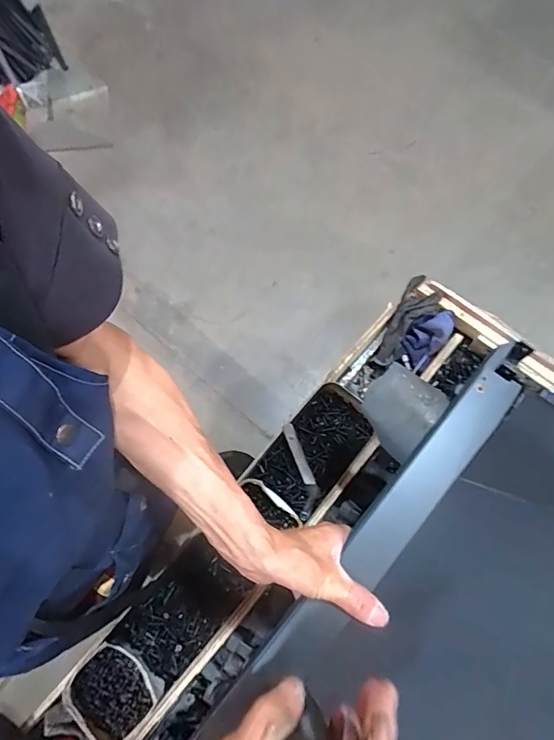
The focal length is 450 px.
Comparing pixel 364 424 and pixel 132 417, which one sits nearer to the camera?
pixel 132 417

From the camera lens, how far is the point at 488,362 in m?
0.518

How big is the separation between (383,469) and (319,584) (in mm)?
371

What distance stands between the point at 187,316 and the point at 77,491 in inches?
47.32

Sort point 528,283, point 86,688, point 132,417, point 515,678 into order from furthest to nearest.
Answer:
point 528,283 → point 86,688 → point 515,678 → point 132,417

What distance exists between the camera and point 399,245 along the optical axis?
5.875 ft

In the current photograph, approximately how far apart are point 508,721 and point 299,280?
1.543m

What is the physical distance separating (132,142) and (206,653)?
1.729m

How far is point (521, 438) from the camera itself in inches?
18.43

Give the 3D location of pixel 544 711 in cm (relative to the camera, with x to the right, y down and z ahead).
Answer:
(25.8, 32.9, 43.2)

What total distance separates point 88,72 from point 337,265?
1.236 m

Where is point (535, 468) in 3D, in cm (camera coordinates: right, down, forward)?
(26.6, 10.1, 46.1)

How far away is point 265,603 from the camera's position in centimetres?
66.8

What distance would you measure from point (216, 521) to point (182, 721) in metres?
0.533

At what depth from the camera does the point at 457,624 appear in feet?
1.568

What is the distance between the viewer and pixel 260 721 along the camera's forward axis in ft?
0.875

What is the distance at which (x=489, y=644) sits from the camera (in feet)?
1.526

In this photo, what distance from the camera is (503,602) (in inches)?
18.44

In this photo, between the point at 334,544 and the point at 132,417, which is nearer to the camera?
the point at 132,417

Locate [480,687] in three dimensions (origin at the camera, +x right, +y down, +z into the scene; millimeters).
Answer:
(207, 323, 455)

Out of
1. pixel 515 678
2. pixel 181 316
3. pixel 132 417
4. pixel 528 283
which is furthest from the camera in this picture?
pixel 528 283

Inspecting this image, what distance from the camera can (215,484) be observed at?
41.3cm
